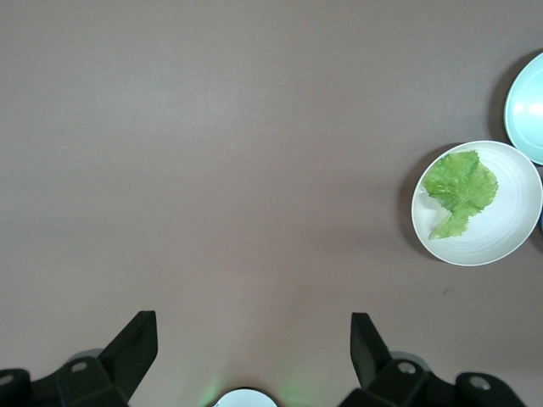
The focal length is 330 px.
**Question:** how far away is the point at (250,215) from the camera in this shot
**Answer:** 0.624 metres

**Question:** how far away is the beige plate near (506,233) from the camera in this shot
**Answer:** 0.591 metres

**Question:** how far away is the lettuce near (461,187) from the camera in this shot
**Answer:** 0.580 metres

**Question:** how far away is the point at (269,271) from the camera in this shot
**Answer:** 0.646 metres

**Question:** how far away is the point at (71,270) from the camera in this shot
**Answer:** 0.662 metres

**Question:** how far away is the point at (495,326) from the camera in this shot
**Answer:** 0.650 metres

